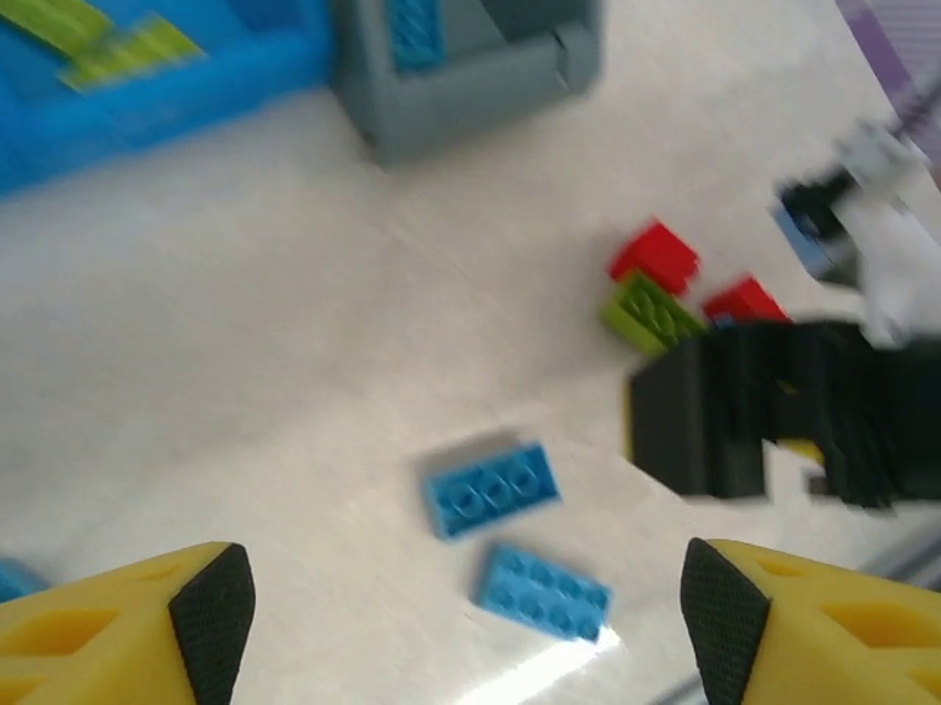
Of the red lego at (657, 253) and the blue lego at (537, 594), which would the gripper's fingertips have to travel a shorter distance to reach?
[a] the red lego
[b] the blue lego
[b] the blue lego

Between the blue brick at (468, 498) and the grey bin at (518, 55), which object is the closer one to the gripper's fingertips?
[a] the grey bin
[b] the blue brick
[b] the blue brick

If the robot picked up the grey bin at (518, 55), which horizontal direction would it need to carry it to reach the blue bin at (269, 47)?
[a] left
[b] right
[a] left

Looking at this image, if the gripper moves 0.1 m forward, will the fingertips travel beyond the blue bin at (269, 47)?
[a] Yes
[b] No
[b] No

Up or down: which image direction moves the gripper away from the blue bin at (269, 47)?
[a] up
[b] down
[b] down

